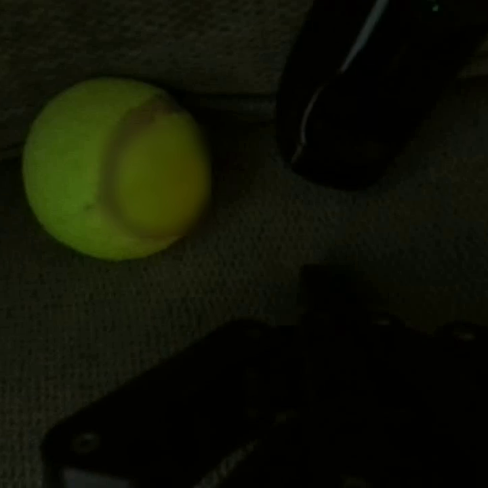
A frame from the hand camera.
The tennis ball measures 5.8 centimeters across.
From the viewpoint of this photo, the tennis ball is 14.8 centimeters away.
